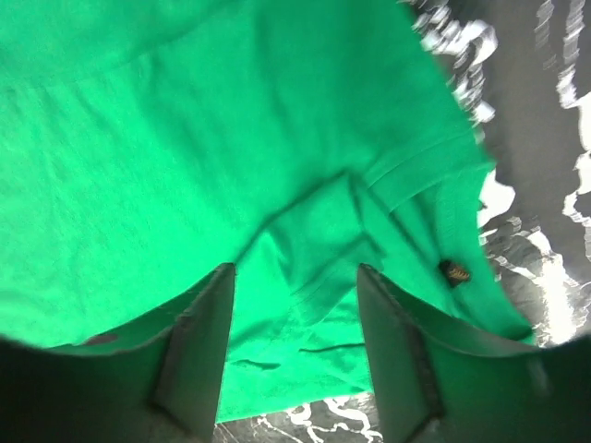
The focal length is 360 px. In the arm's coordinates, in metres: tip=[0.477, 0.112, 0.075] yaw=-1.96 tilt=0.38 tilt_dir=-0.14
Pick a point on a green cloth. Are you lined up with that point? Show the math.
Green cloth: at (286, 138)
Going straight down, the gripper lands at: (306, 208)
Gap right in the image: about -0.010 m
Gap up in the image: about 0.039 m
Image right, in the arm's axes = (cos(yaw), sin(yaw)) = (cos(-1.96), sin(-1.96)) = (-0.379, -0.925)
Image up, in the arm's axes = (-sin(yaw), cos(yaw)) = (0.925, -0.379)
Move = gap right * image right + gap up * image up = -0.010 * (-0.379, -0.925) + 0.039 * (0.925, -0.379) = (0.040, -0.006) m
New position = tip + move = (0.477, 0.112) + (0.040, -0.006) = (0.517, 0.106) m
Distance to move = sqrt(0.040^2 + (-0.006)^2) = 0.040 m
Lined up (within 0.02 m)? 0.040 >= 0.02, so no
